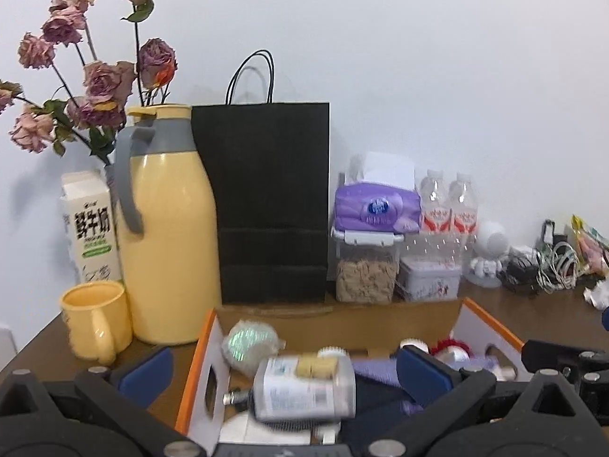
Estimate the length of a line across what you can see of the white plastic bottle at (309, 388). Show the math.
Real size ≈ 8.2 cm
Edges: (252, 390), (355, 387)
Size in pixels = sqrt((355 - 252)^2 + (390 - 387)^2) = 103 px
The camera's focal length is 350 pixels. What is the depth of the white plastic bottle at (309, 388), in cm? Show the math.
Distance = focal length * real size / size in pixels = 350 * 8.2 / 103 = 27.9 cm
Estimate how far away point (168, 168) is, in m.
0.399
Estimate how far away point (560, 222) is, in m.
0.675
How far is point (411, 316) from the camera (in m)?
0.419
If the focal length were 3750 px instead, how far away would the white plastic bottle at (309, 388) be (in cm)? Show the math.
Distance = focal length * real size / size in pixels = 3750 * 8.2 / 103 = 298.5 cm
